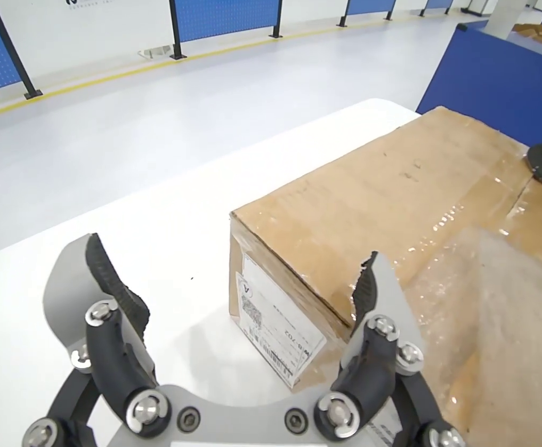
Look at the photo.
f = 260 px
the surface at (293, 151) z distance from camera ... 51 centimetres
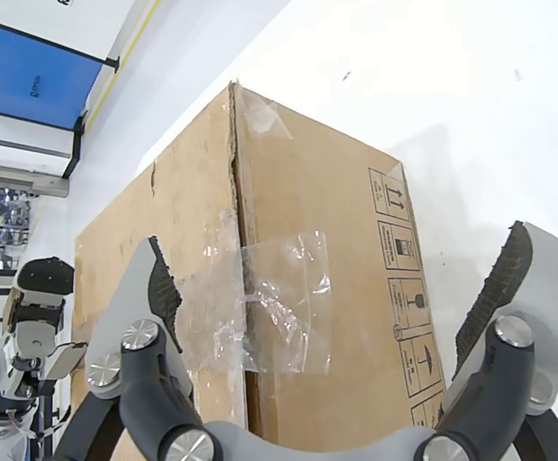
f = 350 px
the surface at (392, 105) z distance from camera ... 29 centimetres
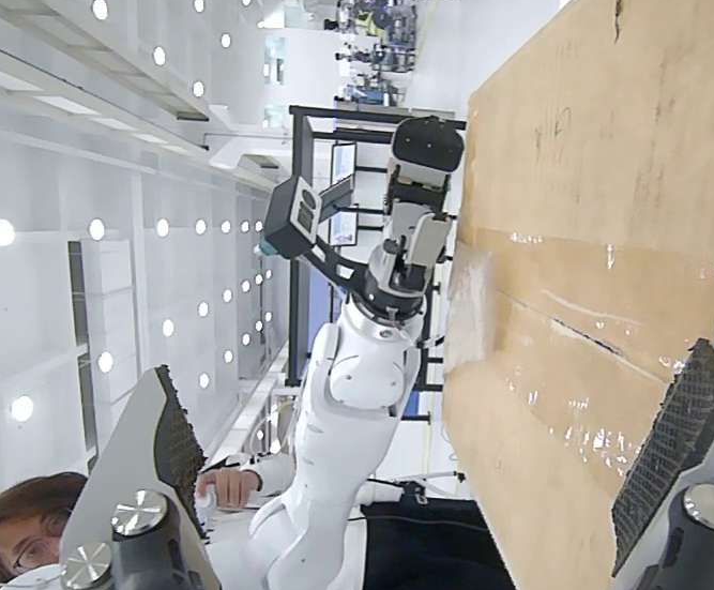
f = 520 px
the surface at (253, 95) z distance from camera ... 599 centimetres
